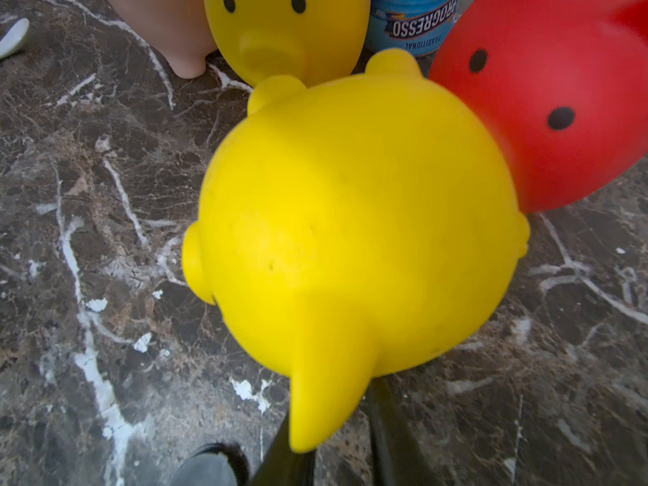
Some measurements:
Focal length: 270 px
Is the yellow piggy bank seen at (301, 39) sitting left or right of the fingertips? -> Left
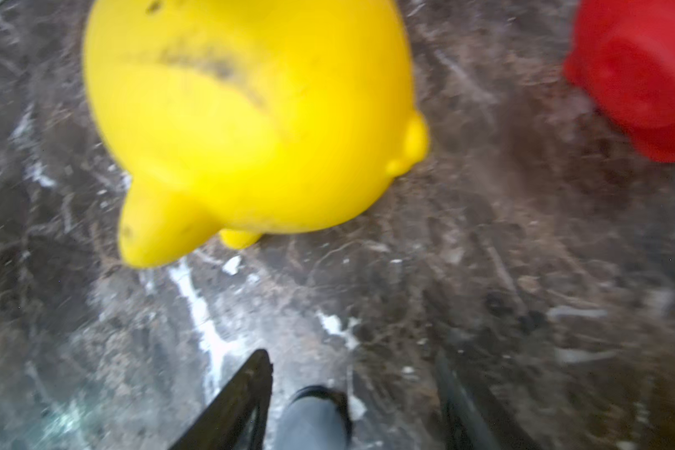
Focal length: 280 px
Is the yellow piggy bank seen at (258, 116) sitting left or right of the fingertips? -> Left
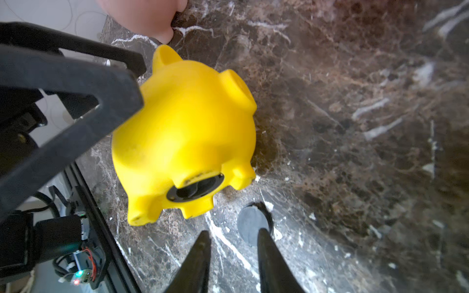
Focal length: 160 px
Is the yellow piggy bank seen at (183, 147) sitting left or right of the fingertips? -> Left
